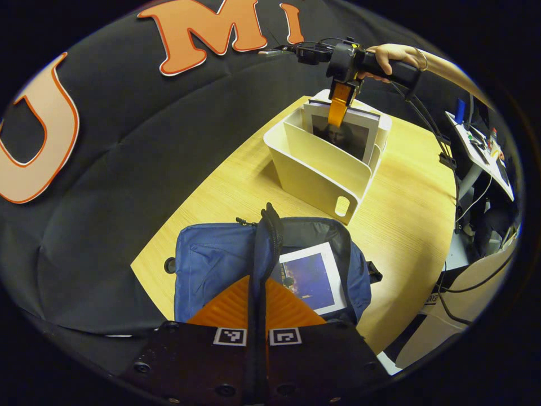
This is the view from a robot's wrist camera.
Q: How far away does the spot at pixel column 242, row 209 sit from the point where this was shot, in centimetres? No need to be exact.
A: Around 51 cm
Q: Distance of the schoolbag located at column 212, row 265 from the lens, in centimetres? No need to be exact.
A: Around 32 cm
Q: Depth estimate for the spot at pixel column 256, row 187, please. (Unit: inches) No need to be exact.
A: Around 21 in
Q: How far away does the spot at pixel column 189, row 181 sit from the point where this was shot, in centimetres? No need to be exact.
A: Around 52 cm
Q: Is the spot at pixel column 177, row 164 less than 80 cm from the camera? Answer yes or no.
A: Yes
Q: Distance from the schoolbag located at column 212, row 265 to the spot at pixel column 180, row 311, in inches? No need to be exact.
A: Around 5 in
